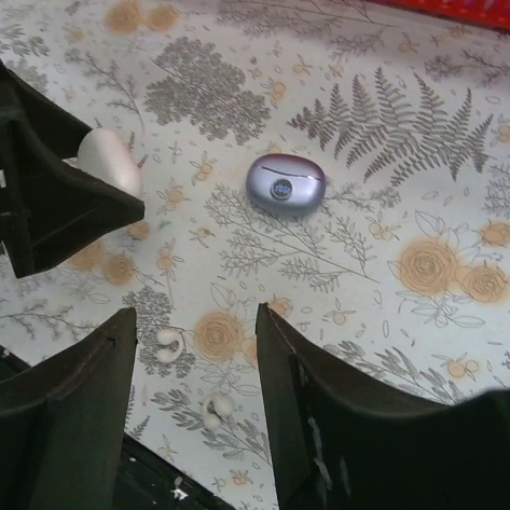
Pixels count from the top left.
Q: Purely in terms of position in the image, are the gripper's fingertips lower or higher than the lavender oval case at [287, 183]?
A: In the image, the gripper's fingertips appear lower than the lavender oval case at [287, 183].
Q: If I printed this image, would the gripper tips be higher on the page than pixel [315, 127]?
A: No.
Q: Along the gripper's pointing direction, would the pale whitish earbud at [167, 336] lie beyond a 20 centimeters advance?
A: No
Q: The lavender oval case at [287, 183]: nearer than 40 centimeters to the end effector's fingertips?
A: Yes
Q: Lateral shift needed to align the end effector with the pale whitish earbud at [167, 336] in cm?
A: Close to 2.5 centimeters left.
